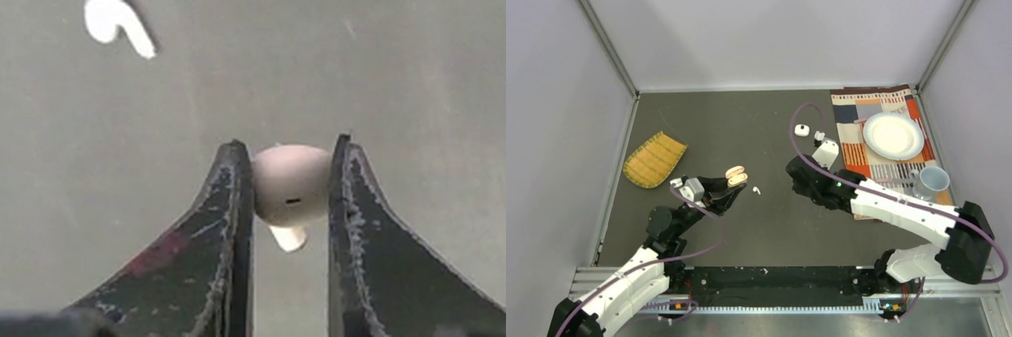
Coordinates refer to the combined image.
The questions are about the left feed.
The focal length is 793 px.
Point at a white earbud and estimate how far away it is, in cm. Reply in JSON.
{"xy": [120, 25], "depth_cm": 32.1}
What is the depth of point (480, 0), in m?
0.274
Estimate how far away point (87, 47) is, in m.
0.329
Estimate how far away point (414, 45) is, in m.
0.283
